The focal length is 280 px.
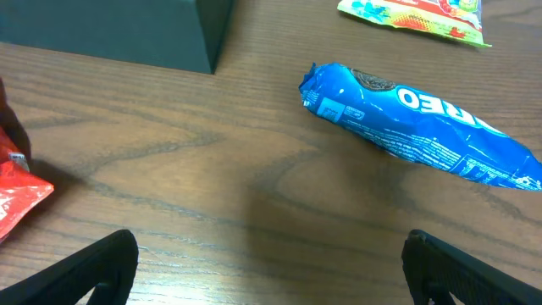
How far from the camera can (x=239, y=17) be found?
270mm

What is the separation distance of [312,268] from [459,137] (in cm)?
13.5

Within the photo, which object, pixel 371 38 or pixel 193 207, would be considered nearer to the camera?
pixel 193 207

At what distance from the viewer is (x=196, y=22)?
0.189m

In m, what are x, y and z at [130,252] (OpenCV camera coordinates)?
(-0.046, 0.034, 0.092)

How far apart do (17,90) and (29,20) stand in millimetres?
58

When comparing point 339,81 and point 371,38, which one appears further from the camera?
point 371,38

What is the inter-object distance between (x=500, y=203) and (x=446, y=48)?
0.500 ft

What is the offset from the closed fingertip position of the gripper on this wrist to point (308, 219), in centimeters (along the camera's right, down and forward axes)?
(3.0, 1.5, 10.7)

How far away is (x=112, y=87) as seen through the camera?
235mm

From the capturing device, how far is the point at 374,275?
18.9 cm

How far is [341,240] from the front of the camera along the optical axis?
19.7cm

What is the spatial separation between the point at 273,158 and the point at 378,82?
9.7 centimetres

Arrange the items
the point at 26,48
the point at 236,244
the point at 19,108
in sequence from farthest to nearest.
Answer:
the point at 26,48 → the point at 19,108 → the point at 236,244

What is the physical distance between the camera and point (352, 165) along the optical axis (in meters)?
0.218

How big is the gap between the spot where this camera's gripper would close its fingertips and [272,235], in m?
0.104

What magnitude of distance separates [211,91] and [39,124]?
140mm

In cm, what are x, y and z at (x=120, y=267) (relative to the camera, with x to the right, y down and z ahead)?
(-4.7, 3.7, 8.6)

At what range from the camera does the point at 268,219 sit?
0.656 feet

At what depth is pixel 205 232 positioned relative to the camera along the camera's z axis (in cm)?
19.5

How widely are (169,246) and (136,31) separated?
0.526ft

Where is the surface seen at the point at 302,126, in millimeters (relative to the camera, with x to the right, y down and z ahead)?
(28, -20, 229)

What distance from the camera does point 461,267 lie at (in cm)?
6.8

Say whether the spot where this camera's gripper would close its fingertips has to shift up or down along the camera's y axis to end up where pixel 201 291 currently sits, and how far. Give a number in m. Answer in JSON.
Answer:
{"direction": "down", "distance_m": 0.058}

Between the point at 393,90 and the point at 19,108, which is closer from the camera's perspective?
the point at 393,90

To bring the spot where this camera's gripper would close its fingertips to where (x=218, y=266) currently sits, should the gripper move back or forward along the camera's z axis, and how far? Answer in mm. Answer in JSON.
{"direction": "forward", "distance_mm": 92}

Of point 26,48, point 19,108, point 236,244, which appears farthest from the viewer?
point 26,48
